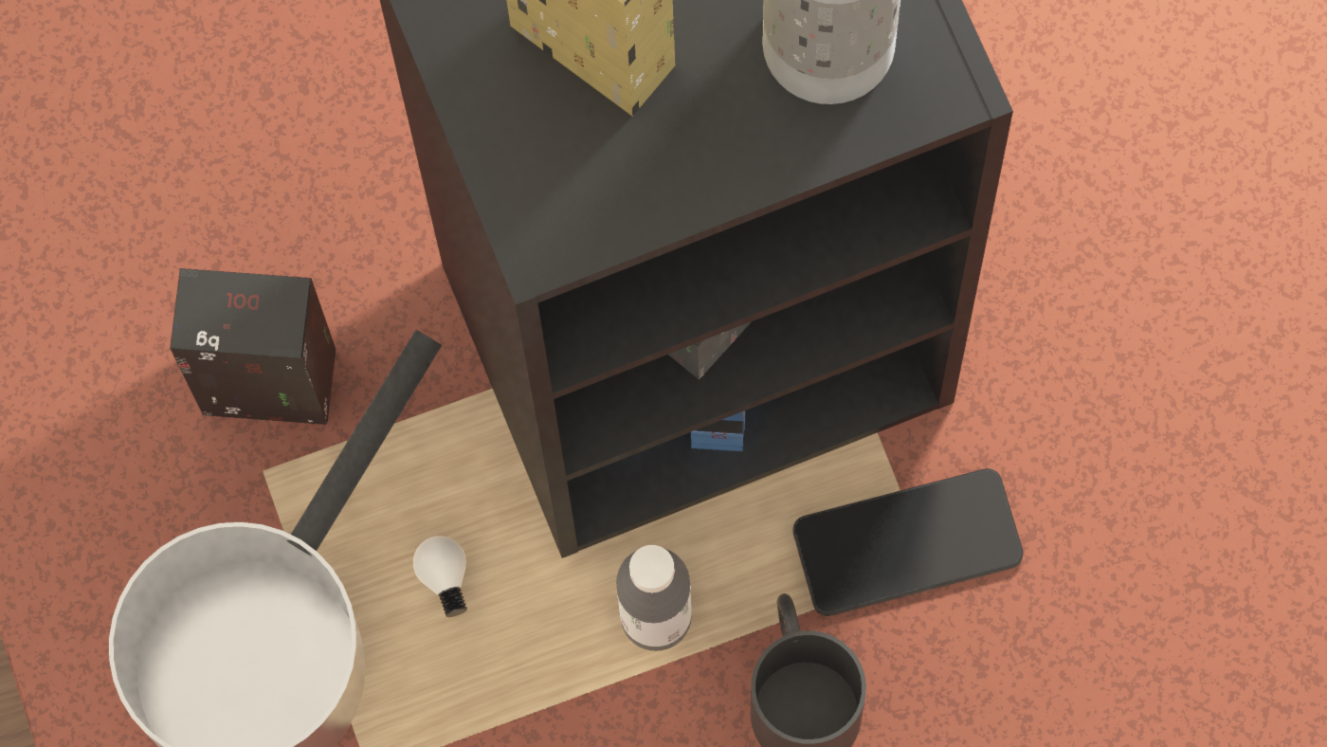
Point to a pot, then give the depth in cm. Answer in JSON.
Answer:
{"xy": [255, 615], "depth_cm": 266.7}

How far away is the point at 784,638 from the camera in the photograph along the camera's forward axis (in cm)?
256.7

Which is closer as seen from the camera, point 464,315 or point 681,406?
point 681,406

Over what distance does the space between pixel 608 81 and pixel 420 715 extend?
688mm

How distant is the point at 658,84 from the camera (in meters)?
2.14

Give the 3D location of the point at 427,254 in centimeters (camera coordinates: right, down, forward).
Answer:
(-17.3, -8.7, 274.8)

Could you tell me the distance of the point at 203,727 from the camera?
2.64 meters

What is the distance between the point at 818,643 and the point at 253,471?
435 mm

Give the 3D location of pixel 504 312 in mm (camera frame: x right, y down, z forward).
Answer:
(-94, -36, 2230)

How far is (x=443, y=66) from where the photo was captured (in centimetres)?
214.9

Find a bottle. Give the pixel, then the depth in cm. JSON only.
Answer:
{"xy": [654, 598], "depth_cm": 254.1}

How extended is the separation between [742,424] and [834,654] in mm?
177

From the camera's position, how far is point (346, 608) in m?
2.62

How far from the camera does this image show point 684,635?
265.8 cm

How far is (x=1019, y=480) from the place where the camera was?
2691 mm

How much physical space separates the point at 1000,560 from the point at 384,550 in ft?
1.44

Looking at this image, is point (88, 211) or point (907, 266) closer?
point (907, 266)

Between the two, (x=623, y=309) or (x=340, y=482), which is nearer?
(x=623, y=309)

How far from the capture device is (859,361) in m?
2.50
